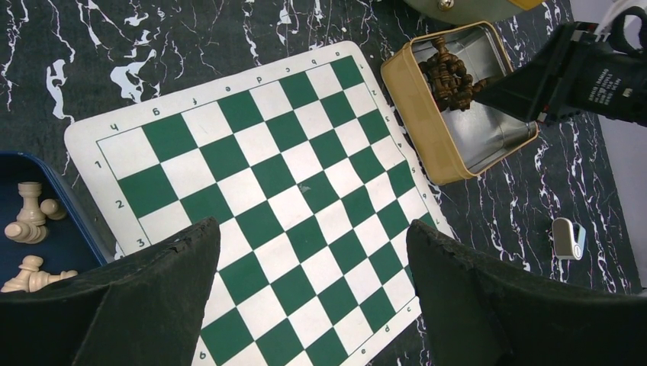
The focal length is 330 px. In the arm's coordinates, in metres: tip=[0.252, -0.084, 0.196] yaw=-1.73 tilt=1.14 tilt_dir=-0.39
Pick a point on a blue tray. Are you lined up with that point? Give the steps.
Blue tray: pixel (72, 240)
Going straight down, the gripper lands at: (227, 241)
Error right in the image ≈ -0.119 m
Error up in the image ≈ -0.002 m
Image right, in the arm's axes = (cos(yaw), sin(yaw)) = (cos(-1.73), sin(-1.73)) = (-0.159, -0.987)
Image up, in the arm's axes = (-sin(yaw), cos(yaw)) = (0.987, -0.159)
Move = error right * image right + error up * image up = -0.119 * (-0.159, -0.987) + (-0.002) * (0.987, -0.159) = (0.017, 0.118) m
Target = tip + move = (0.252, -0.084) + (0.017, 0.118) = (0.269, 0.034) m
Length of the move = sqrt(0.017^2 + 0.118^2) = 0.119 m
Lined up (within 0.02 m)? 0.119 >= 0.02, so no
